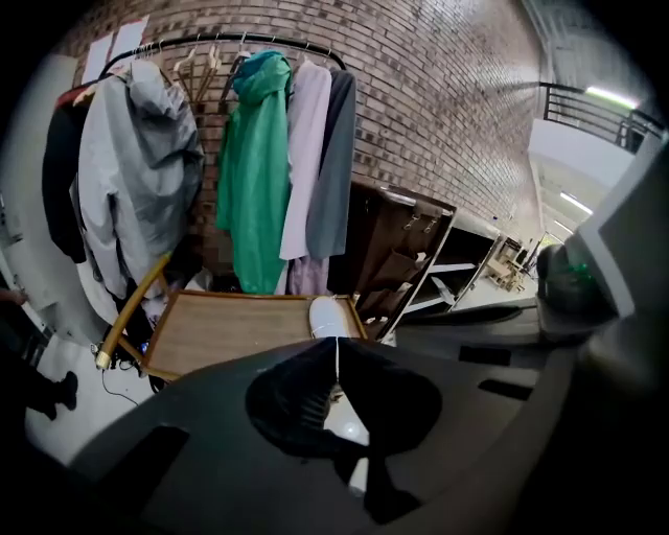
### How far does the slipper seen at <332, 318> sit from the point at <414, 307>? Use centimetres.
69.4 cm

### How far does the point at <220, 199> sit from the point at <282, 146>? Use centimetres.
44.0 cm

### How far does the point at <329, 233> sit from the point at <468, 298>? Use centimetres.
271.6 cm

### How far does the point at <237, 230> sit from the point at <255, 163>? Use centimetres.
18.5 cm

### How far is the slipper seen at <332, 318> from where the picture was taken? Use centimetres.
47.6 cm

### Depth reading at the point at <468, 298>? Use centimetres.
202.3 cm

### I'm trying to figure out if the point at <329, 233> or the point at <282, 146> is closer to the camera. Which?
the point at <282, 146>

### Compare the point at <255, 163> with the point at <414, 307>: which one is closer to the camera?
the point at <255, 163>

